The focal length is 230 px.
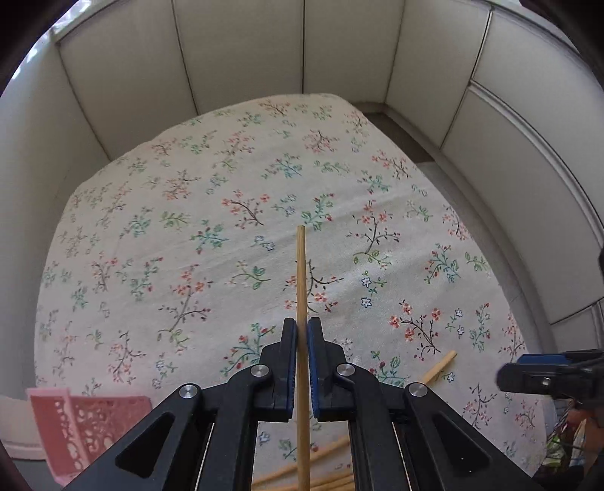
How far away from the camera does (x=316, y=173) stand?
27.1 centimetres

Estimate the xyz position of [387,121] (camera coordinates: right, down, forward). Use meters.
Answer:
(0.399, -0.685, 0.901)

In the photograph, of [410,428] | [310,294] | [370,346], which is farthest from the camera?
[310,294]

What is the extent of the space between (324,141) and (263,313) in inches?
9.81

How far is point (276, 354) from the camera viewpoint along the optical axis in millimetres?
95

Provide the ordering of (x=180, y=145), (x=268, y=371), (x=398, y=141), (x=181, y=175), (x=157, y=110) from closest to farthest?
(x=268, y=371) < (x=181, y=175) < (x=180, y=145) < (x=157, y=110) < (x=398, y=141)

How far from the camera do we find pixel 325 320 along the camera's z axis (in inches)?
7.53

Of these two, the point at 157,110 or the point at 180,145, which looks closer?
the point at 180,145

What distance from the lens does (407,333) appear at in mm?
186

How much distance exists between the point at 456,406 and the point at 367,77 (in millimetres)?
1081

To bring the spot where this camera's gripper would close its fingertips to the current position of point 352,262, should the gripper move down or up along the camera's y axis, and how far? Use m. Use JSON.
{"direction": "up", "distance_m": 0.037}

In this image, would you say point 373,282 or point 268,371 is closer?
point 268,371

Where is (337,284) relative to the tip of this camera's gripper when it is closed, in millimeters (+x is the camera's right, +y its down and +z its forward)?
(31, -17, 77)

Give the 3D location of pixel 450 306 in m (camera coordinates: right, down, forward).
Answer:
(0.148, 0.041, 0.196)

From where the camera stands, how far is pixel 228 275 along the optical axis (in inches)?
8.33

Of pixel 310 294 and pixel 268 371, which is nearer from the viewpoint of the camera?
pixel 268 371

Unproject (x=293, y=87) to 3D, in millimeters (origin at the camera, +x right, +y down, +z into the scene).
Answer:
(-38, -671, 689)

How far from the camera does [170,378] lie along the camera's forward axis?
163 mm

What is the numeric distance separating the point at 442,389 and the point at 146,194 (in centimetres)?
41.5

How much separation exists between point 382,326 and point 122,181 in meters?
0.415

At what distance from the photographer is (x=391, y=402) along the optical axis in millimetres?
66

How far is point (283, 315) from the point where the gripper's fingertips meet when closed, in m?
0.067

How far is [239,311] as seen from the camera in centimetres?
19.6

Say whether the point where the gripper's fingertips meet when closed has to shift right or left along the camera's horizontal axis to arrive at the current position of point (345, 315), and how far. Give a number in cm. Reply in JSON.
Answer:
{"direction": "right", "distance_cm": 3.6}

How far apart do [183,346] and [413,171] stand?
0.341 meters

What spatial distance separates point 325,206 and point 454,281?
16.2cm

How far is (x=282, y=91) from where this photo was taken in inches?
27.20
